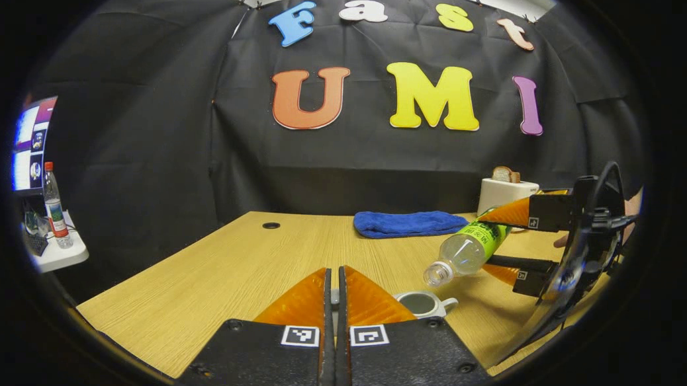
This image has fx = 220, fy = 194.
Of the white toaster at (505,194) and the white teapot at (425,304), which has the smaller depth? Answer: white teapot
